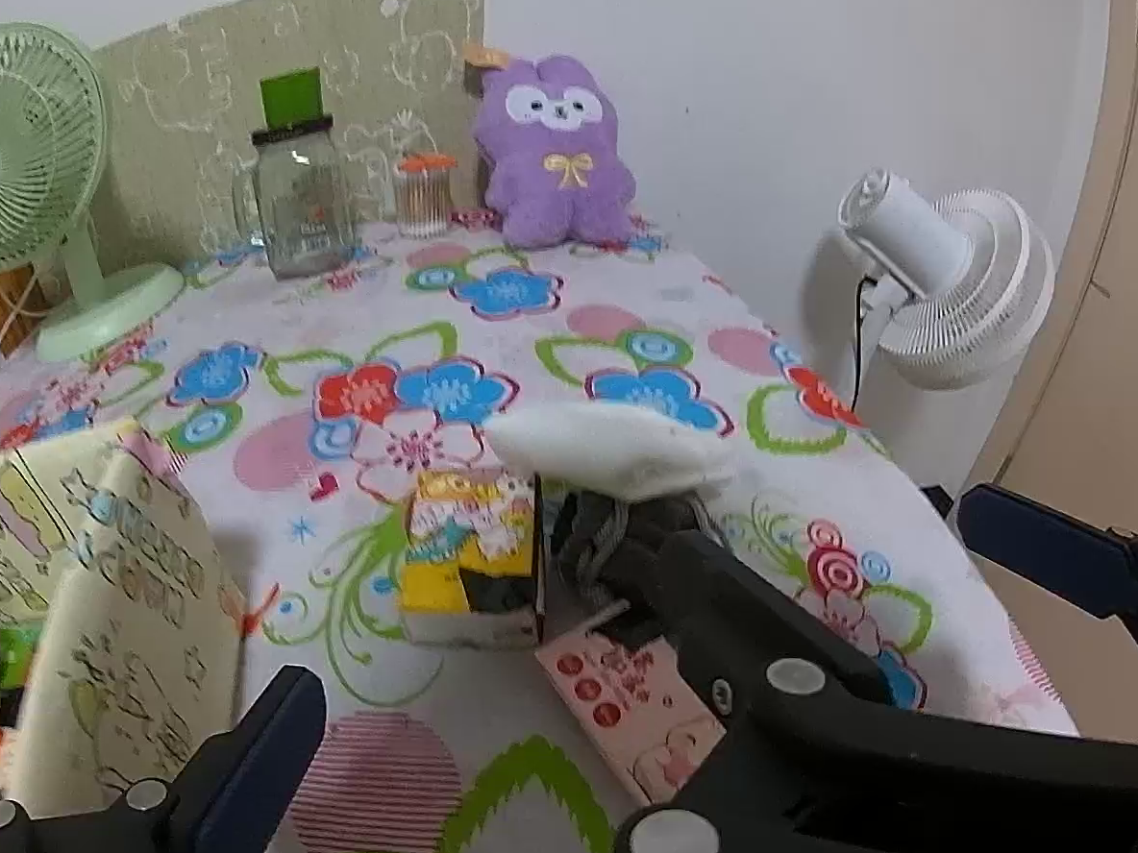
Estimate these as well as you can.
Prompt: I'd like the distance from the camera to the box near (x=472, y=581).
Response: about 20.4 cm

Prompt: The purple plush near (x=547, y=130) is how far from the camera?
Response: about 45.1 cm

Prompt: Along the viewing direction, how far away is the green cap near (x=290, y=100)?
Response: about 36.6 cm

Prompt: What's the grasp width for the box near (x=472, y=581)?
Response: about 5.0 cm

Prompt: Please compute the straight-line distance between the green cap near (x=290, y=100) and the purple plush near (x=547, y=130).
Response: about 22.7 cm

